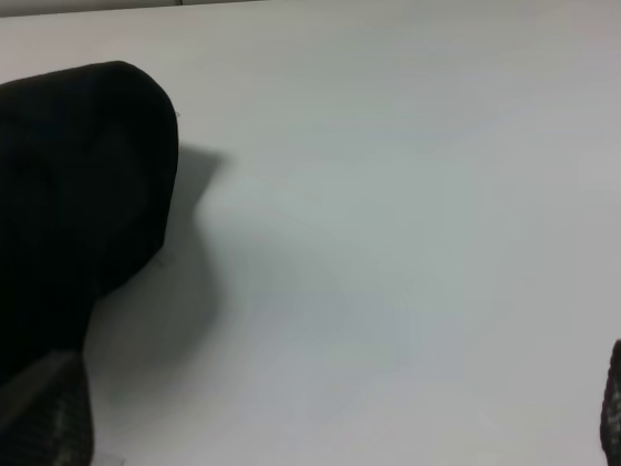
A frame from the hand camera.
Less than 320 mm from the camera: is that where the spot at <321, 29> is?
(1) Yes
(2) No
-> (2) No
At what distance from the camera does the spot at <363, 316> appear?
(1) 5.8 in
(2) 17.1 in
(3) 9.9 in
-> (2) 17.1 in
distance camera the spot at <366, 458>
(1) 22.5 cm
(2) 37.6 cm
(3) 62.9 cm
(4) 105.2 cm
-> (2) 37.6 cm
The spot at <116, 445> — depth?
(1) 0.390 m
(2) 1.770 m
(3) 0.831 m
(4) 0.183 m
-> (1) 0.390 m
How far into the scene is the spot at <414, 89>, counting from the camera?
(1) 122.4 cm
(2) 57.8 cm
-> (2) 57.8 cm
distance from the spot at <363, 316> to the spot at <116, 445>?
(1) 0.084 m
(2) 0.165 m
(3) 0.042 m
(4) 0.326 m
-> (2) 0.165 m
